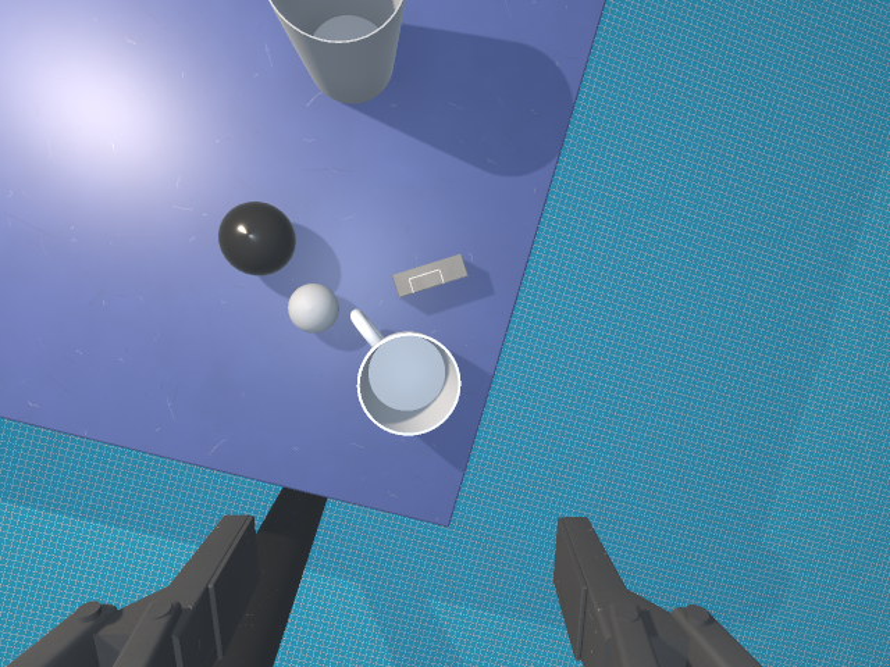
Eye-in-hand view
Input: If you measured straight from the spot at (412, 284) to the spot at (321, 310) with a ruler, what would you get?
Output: Around 7.4 centimeters
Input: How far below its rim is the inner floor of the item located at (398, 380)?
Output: Around 6.1 centimeters
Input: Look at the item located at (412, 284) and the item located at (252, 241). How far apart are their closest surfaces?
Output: Around 7.8 centimeters
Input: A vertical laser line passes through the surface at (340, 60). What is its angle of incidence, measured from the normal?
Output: Around 86 degrees
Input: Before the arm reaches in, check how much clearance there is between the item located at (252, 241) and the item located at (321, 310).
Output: Around 1.9 centimeters
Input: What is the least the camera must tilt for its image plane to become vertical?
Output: Around 83 degrees
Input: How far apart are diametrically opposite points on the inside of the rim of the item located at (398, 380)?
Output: Around 7.3 centimeters
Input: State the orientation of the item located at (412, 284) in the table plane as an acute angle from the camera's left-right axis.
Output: Around 18 degrees
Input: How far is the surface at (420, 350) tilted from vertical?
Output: Around 90 degrees
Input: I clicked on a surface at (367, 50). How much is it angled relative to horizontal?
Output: Around 86 degrees
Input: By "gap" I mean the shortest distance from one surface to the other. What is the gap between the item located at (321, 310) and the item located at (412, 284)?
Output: Around 4.8 centimeters
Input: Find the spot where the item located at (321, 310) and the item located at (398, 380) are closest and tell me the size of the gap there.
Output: Around 1.3 centimeters
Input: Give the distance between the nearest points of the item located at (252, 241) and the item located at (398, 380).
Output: Around 6.3 centimeters
